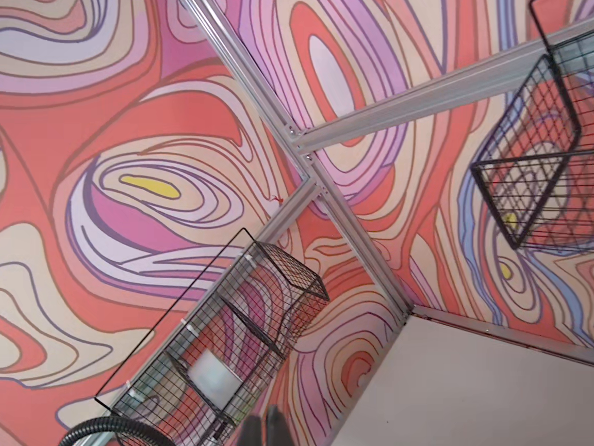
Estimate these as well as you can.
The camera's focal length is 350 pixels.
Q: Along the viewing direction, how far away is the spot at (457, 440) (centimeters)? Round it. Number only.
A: 58
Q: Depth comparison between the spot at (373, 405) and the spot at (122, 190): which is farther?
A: spot at (373, 405)
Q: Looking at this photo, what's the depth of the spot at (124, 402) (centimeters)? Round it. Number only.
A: 52
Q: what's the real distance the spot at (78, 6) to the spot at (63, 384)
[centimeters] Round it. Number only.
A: 55
